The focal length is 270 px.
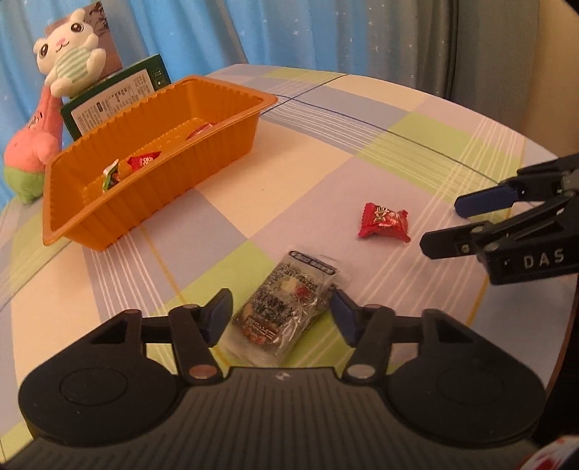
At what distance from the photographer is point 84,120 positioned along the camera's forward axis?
0.335m

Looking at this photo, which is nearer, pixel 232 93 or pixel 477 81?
pixel 232 93

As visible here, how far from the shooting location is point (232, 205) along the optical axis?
25.2cm

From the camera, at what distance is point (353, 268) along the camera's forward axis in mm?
187

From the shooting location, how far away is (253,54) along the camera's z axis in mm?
746

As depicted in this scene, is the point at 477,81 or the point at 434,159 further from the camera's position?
the point at 477,81

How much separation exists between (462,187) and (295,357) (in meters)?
0.217

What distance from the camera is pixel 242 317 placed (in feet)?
0.497

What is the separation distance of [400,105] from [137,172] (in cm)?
36.1

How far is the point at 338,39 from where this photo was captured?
82.2 cm

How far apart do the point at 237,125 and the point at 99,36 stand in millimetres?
454

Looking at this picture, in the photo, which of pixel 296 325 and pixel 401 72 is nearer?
pixel 296 325

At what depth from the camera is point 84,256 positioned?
23.8 centimetres

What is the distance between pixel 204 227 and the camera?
0.237m

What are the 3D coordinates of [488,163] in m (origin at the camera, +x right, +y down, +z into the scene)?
(0.237, -0.075, 0.238)

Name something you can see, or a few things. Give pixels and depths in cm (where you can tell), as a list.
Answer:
- red wrapped candy [383,221]: 19.1 cm
- orange tray [216,133]: 24.5 cm
- clear snack packet [285,307]
- pink plush [30,144]

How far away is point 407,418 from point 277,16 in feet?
3.163

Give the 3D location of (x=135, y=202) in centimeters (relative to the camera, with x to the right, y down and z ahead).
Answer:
(-13.9, -2.5, 23.0)
